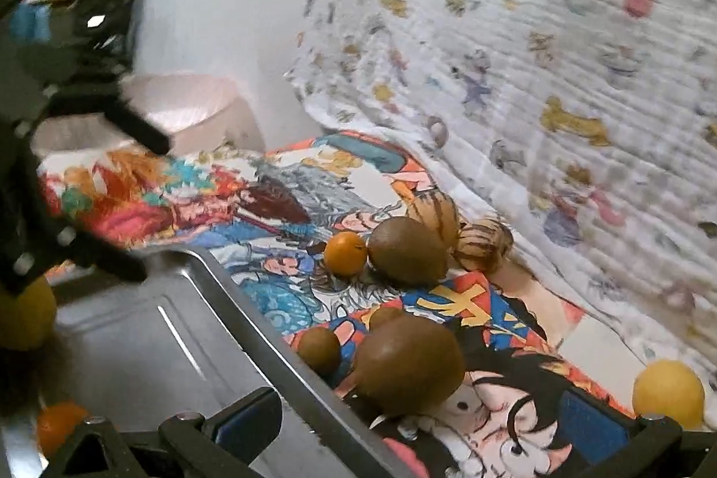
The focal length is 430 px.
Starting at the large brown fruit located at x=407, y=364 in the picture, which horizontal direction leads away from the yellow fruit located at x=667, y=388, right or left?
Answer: Left.
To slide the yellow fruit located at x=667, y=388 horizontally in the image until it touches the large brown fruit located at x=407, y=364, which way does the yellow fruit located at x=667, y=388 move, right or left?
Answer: Left.
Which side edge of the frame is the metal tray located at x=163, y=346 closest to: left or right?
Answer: Left.
